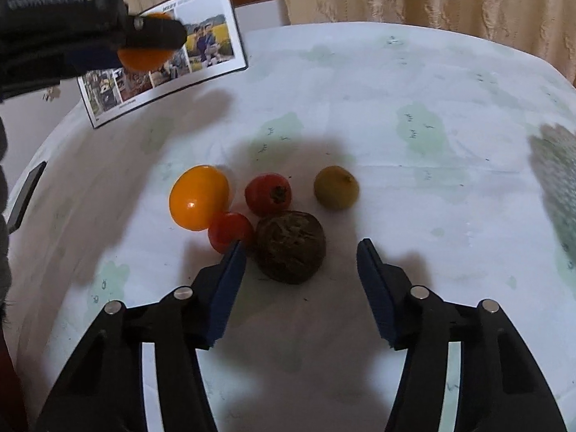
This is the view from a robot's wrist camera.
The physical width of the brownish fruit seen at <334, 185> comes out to 0.03 metres.
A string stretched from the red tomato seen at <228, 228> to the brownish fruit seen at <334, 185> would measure 0.06 metres.
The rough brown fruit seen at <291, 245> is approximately 0.04 metres in width.
